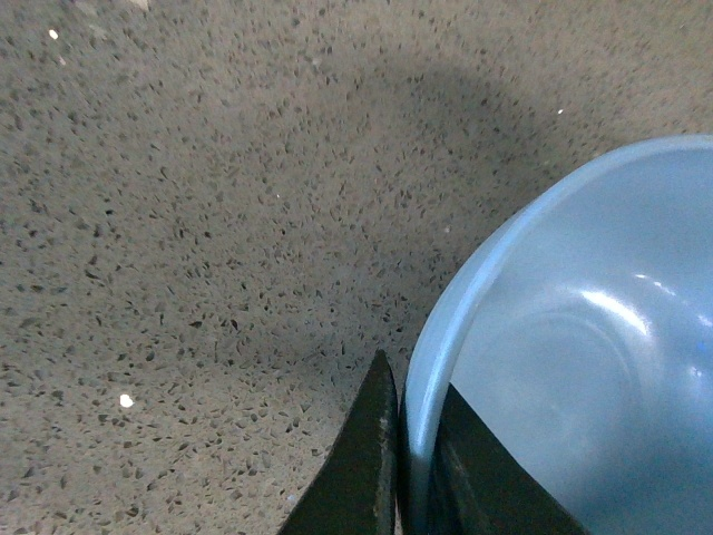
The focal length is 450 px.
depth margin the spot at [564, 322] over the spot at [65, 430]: 20 millimeters
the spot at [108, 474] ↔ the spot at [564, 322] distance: 138 millimeters
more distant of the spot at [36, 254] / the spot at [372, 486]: The spot at [36, 254]
